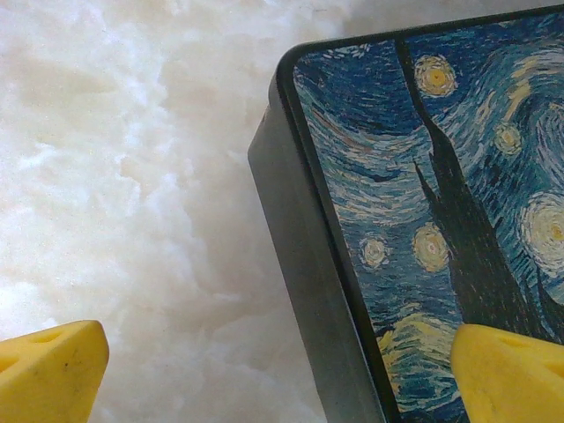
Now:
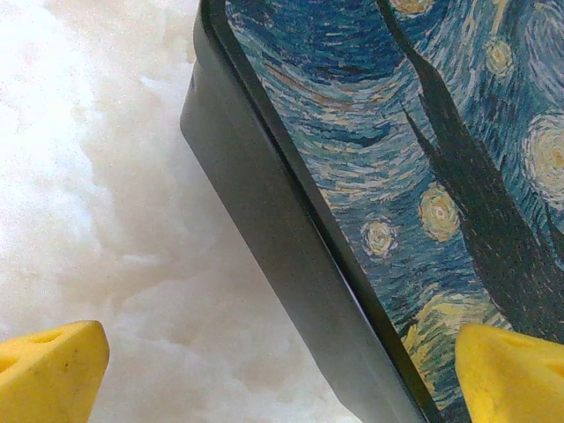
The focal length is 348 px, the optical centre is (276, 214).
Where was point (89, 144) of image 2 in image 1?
[189, 205]
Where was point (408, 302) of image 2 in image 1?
moved
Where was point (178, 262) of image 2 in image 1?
[256, 299]
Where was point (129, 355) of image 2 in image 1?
[218, 376]
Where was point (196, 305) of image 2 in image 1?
[271, 336]
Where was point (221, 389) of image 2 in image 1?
[291, 410]
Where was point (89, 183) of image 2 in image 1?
[189, 236]
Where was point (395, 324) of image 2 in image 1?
moved
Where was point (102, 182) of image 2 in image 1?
[198, 235]
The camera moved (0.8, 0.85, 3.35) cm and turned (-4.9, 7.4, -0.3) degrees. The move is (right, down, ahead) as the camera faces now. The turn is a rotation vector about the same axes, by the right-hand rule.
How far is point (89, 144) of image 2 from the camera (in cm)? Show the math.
In image 1: (189, 205)
Lens distortion: small
Without the rotation = (189, 205) rotated by (4.9, -7.4, 0.3) degrees = (139, 173)
Parallax in x = 139 - 89 = 50 px
Pixels from centre = 139 - 276 = -137 px
Depth = (focal length * move right - pixels from centre * move ahead) / parallax = (348 * 0.8 - (-137) * 3.35) / 50 = (278.4 - (-458.95)) / 50 = 737.35 / 50 = 14.7 cm
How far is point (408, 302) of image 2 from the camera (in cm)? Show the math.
In image 1: it moved, so can't triangulate
Depth: about 9.7 cm
